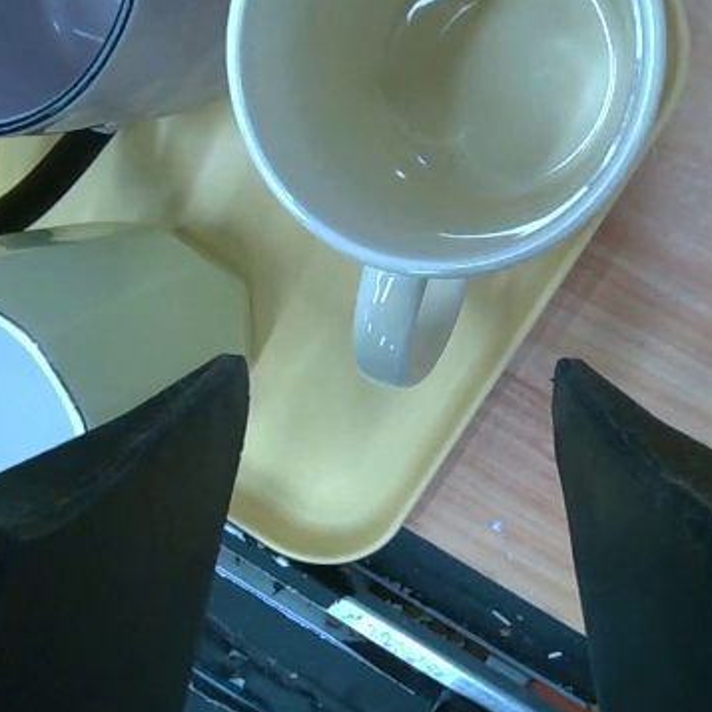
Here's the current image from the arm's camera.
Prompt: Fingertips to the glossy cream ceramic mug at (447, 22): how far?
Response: 123 millimeters.

